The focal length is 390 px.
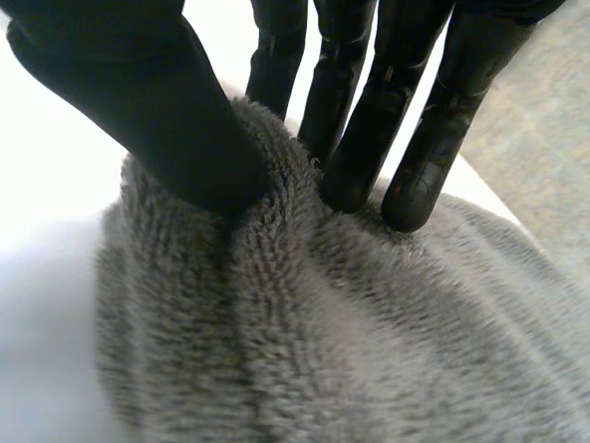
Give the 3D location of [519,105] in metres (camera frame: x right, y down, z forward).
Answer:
(0.433, -0.224, 0.763)

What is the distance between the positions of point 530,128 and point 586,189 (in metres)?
0.157

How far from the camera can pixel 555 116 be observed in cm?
70.7

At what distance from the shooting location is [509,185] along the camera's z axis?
2.428 ft

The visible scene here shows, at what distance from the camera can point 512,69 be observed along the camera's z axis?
2.600ft

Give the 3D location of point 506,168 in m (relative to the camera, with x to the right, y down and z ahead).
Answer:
(0.402, -0.101, 0.753)

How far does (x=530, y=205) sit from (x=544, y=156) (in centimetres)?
9.1

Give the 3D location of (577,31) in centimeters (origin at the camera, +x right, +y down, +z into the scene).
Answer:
(50.7, -34.1, 71.4)

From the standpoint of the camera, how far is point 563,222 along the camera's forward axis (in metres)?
0.655

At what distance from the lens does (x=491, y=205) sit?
70.2 centimetres

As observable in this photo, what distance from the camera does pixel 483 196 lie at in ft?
2.349

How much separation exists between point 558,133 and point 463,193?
20.2cm

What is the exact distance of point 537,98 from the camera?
73.9cm

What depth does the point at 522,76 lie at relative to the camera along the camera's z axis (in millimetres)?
772

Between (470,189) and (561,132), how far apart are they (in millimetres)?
180

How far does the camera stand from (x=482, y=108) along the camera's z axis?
82.5cm
